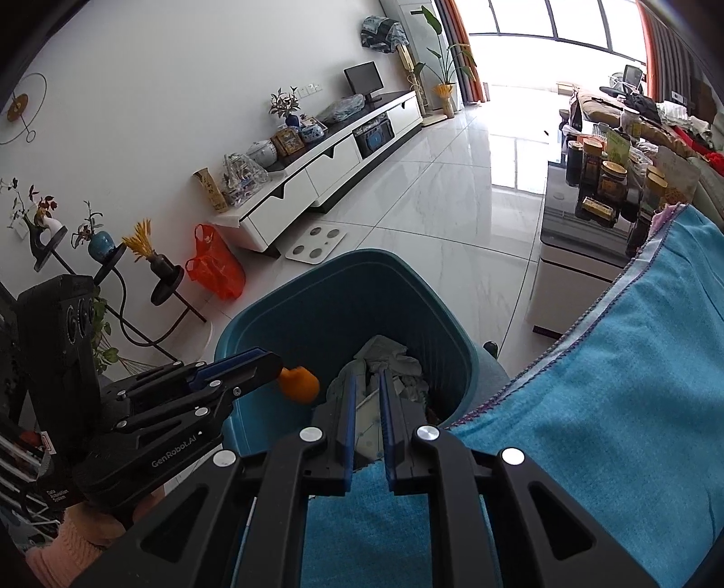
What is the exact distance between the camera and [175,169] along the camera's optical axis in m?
1.085

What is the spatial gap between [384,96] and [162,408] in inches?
105.87

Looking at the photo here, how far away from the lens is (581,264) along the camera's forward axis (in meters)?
0.488

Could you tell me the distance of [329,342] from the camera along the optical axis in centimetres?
32.3

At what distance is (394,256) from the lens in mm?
243

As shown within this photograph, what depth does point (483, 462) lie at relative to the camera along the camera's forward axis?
0.234ft

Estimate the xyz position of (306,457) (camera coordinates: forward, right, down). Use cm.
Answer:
(7.2, -1.7, 4.2)

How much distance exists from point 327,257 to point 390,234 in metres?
0.328

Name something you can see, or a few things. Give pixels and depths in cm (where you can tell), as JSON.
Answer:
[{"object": "teal trash bin", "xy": [375, 256], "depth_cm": 25.6}, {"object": "blue cloth", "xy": [633, 361]}, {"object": "orange bag", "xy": [212, 267], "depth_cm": 124.6}]

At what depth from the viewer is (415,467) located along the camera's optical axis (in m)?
0.069

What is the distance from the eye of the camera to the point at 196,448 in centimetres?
9.5

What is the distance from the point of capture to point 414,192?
1.518m

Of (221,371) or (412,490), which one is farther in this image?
(221,371)

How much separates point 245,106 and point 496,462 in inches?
75.18

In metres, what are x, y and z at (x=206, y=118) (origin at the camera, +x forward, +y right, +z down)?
(1.084, -0.892, -1.102)

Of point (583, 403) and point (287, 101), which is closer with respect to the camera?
point (583, 403)

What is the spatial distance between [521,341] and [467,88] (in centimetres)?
308.1

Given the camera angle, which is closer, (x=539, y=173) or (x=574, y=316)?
(x=574, y=316)
